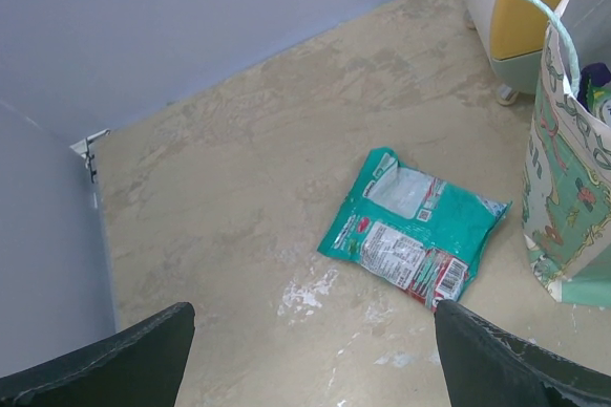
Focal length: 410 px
Q: How far must I translate sideways so my jaws align with the teal packet?
A: Right: 9.0 centimetres
Q: What lateral offset do the fingertips have to make up to be aligned with the bag at (x=593, y=200)?
A: Right: 15.5 centimetres
Q: if the hand moves 20 centimetres straight ahead, does it still fall short of the bag at (x=593, y=200)
(yes/no)
A: No
